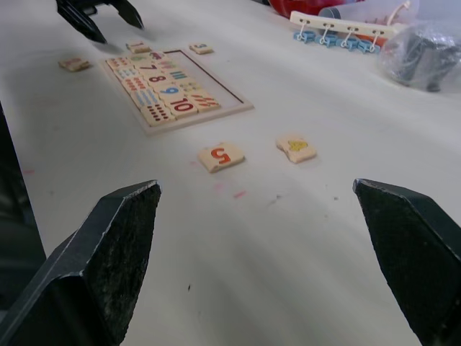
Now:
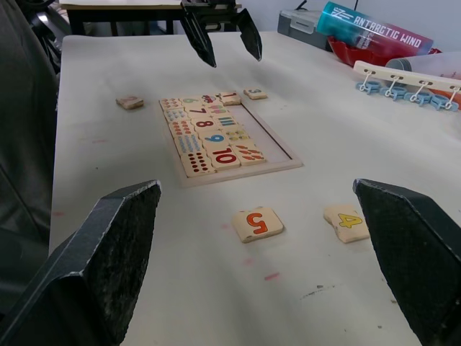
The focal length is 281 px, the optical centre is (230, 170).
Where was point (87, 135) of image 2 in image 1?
[36, 98]
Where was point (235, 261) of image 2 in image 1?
[207, 187]
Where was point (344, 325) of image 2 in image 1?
[301, 219]
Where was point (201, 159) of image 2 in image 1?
[160, 110]
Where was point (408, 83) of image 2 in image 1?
[338, 30]
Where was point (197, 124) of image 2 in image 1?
[150, 79]
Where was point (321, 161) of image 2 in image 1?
[269, 102]
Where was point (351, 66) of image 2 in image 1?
[288, 17]
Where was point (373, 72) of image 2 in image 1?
[308, 21]
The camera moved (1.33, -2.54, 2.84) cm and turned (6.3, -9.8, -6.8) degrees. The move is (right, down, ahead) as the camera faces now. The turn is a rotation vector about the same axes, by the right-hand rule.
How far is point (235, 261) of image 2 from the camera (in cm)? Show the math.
In image 1: (207, 187)
Lens distortion: small
Corrected for the turn = (207, 187) rotated by (-6.3, 9.8, 6.8) degrees = (251, 218)
Disparity in y = 218 − 261 = -43 px
Pixels from centre = 218 − 170 = 48 px
Depth = (focal length × move down − pixels from centre × move ahead) / disparity = (281 × (-2.54) − 48 × 2.84) / (-43) = (-713.74 − 136.32) / (-43) = -850.06 / (-43) = 19.8 cm
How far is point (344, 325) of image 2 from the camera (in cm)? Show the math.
In image 1: (301, 219)
Lens distortion: small
Corrected for the turn = (301, 219) rotated by (-6.3, 9.8, 6.8) degrees = (349, 268)
Disparity in y = 268 − 325 = -57 px
Pixels from centre = 268 − 170 = 98 px
Depth = (focal length × move down − pixels from centre × move ahead) / disparity = (281 × (-2.54) − 98 × 2.84) / (-57) = (-713.74 − 278.32) / (-57) = -992.06 / (-57) = 17.4 cm
